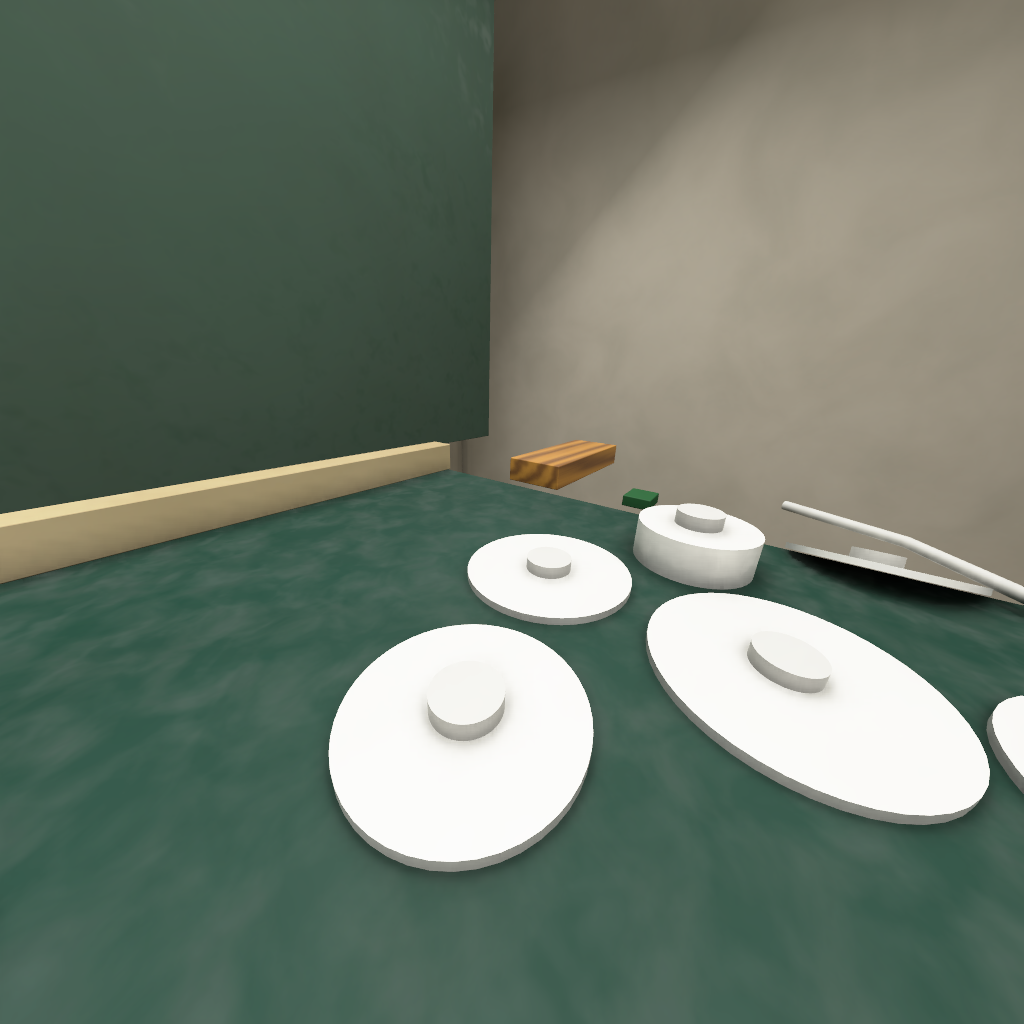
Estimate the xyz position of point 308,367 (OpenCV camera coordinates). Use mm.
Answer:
(-482, -342, 855)

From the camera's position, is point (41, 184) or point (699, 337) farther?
point (699, 337)

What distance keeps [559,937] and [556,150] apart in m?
2.341

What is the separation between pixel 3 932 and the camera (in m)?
0.147

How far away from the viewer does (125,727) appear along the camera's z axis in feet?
0.759

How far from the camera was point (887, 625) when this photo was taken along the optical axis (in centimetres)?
36.0

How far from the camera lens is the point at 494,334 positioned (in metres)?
2.069

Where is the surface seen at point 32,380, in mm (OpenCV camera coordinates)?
(-723, -198, 544)

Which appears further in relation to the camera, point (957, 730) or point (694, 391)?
point (694, 391)

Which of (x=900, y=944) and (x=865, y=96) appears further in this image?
(x=865, y=96)

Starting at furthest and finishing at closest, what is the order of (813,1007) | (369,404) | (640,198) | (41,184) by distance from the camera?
1. (640,198)
2. (369,404)
3. (41,184)
4. (813,1007)

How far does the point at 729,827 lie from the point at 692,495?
1691mm

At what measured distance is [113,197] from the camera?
0.566m

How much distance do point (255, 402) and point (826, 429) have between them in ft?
6.030

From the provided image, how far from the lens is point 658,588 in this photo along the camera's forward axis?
40.8cm

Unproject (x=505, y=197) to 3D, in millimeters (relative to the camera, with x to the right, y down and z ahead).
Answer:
(-33, -1584, 1817)

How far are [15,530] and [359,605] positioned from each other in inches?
14.31

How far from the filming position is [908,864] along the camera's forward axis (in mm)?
179

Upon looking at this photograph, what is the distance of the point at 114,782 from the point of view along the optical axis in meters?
0.201

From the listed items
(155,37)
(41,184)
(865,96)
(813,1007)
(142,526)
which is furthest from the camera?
(865,96)

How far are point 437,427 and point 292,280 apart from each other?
54.4cm

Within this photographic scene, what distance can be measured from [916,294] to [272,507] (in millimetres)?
1891

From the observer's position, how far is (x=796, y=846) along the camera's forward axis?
18.5cm
